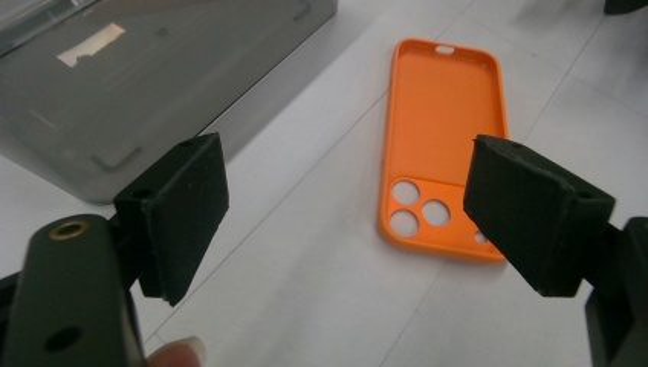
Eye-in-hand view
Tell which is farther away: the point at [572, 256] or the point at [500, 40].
The point at [500, 40].

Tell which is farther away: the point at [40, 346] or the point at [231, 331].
The point at [231, 331].

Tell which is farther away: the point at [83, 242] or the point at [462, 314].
The point at [462, 314].

